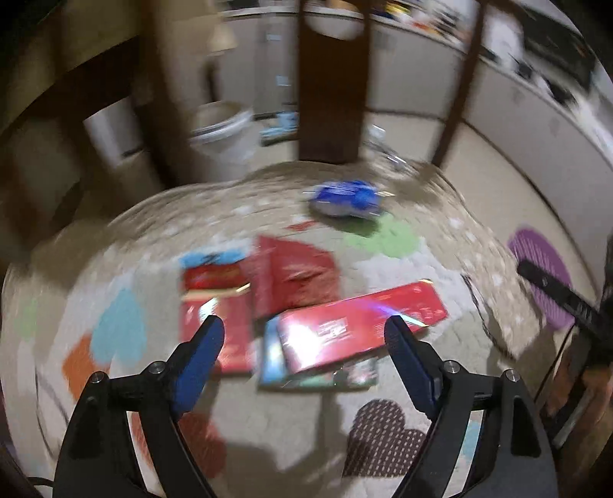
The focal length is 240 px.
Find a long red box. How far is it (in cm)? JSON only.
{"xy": [360, 326], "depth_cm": 15.1}
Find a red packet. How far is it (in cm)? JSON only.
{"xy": [292, 276], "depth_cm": 17.3}
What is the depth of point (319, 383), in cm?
15.0
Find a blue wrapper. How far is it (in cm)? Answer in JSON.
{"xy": [346, 197], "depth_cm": 24.1}
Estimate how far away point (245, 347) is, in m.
0.16
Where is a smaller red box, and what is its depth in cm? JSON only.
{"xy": [215, 302], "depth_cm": 17.6}
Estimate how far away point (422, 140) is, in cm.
126.5
